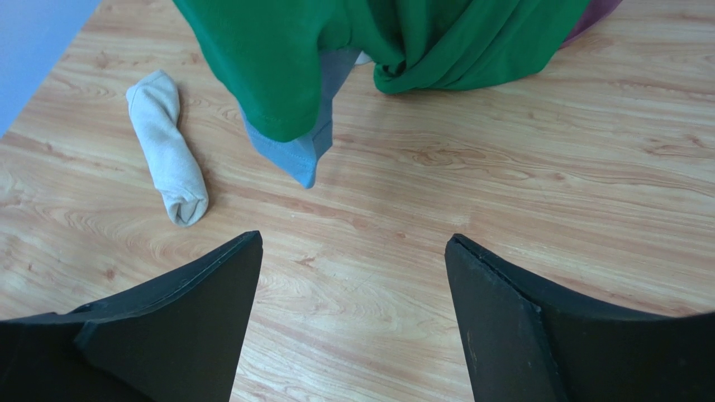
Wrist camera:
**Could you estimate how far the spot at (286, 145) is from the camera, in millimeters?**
It's 289 mm away.

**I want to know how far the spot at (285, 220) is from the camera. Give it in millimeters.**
I'd estimate 435 mm.

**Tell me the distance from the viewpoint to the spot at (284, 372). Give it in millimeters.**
I'd estimate 370 mm.

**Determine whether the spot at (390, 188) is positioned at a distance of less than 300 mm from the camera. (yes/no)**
No

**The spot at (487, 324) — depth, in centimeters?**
I'd estimate 10.1 cm.

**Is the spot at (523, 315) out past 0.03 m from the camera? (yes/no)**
Yes

